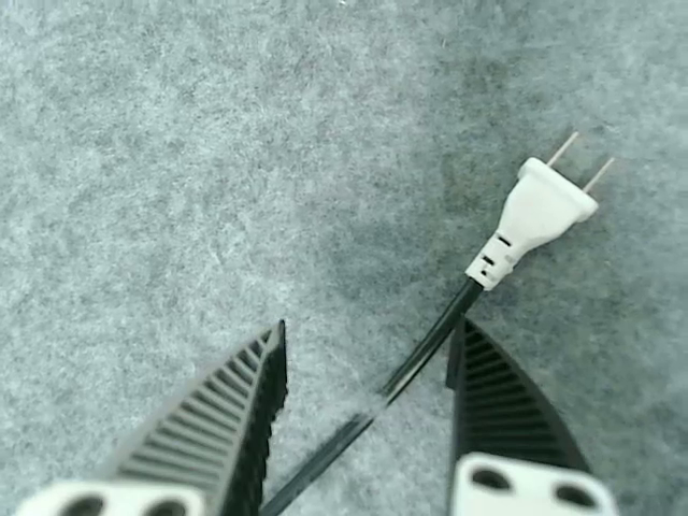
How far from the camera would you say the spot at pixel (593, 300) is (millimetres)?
About 147 millimetres from the camera.

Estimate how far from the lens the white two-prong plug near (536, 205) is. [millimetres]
Its depth is about 140 millimetres.

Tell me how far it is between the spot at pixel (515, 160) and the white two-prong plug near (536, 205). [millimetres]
My estimate is 21 millimetres.

